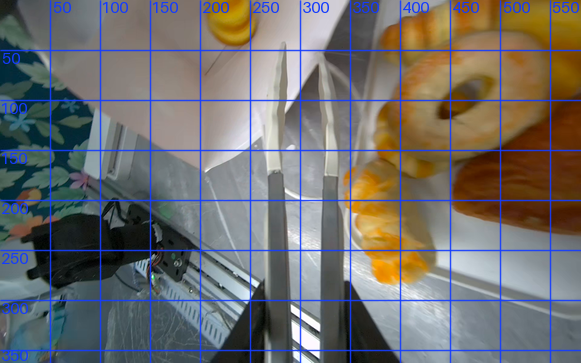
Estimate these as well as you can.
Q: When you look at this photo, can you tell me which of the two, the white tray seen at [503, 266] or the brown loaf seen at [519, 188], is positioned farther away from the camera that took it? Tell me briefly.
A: That would be the white tray.
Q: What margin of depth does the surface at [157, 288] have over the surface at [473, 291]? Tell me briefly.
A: Around 16.6 cm deeper.
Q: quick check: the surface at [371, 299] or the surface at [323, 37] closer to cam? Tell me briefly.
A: The surface at [323, 37] is closer.
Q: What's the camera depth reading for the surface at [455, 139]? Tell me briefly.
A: The camera is 14.8 cm from the surface at [455, 139].
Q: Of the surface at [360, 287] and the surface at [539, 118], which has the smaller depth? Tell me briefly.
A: The surface at [539, 118] is nearer the lens.
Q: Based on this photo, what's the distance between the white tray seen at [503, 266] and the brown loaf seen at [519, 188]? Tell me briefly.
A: ~7.9 cm
